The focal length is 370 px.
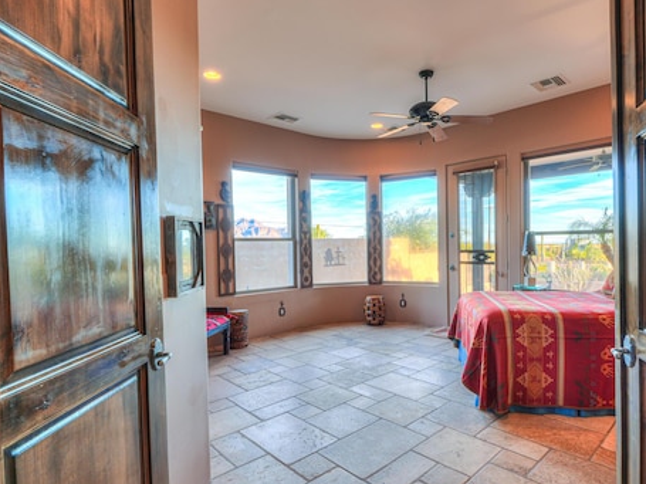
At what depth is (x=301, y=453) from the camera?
7.73 ft

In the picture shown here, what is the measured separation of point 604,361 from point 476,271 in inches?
110

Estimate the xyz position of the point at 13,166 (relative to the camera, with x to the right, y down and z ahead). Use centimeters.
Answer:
(-62, -15, 84)

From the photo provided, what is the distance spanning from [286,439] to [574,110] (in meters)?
4.82

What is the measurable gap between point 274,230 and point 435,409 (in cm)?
371

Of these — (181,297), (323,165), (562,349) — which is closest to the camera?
(181,297)

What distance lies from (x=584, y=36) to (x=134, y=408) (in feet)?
13.6

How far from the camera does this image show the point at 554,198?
459 cm

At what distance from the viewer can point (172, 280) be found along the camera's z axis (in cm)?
173

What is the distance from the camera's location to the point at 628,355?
1155 mm

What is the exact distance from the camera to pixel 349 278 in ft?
20.9

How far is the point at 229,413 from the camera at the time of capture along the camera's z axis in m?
3.01

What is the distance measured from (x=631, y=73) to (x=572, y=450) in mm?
2248

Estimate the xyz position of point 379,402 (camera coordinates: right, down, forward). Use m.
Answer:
(0.49, 1.35, 3.03)

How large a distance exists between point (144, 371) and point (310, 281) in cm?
479

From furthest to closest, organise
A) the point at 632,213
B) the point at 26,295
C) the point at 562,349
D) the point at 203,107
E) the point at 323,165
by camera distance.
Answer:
the point at 323,165 > the point at 203,107 > the point at 562,349 > the point at 632,213 > the point at 26,295

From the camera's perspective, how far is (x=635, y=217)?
1.11 m

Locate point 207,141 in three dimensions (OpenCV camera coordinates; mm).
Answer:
(-1469, -1311, 5107)

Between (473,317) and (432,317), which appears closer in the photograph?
(473,317)

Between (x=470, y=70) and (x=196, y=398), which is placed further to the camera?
(x=470, y=70)

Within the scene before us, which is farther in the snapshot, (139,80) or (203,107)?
(203,107)

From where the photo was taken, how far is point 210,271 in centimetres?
512

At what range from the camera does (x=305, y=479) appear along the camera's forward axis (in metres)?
2.10
